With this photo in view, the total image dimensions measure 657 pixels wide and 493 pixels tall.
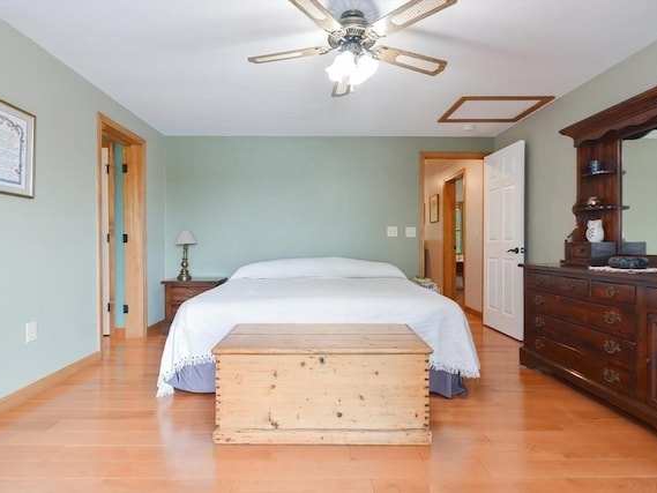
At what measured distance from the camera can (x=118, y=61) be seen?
97.3 inches

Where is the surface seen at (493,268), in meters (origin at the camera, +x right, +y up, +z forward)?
(1.76, -0.24, 4.06)

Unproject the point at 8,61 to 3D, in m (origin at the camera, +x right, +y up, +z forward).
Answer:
(-1.81, 1.05, 2.03)

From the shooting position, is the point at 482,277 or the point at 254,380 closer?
the point at 254,380

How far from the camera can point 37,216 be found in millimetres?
2248

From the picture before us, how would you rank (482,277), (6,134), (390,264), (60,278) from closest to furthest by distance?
(6,134) < (60,278) < (390,264) < (482,277)

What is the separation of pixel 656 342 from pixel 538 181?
2044mm

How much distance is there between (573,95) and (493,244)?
61.6 inches

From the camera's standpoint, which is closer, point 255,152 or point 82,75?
point 82,75

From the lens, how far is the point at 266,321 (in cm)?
220

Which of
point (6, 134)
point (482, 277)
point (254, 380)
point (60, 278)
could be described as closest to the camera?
point (254, 380)

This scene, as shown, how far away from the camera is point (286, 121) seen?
3.72m

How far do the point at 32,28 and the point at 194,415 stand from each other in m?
2.38

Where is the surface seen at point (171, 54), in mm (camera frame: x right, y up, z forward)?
(-1024, 1247, 2379)

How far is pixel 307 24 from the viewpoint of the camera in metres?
2.08

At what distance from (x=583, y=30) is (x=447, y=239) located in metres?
3.72

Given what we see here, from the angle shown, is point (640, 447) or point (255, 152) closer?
point (640, 447)

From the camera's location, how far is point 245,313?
221 centimetres

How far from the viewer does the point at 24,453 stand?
161 cm

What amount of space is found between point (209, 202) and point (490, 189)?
3.12 meters

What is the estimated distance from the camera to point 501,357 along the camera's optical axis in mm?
3118

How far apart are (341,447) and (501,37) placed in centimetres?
242

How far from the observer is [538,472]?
1552mm
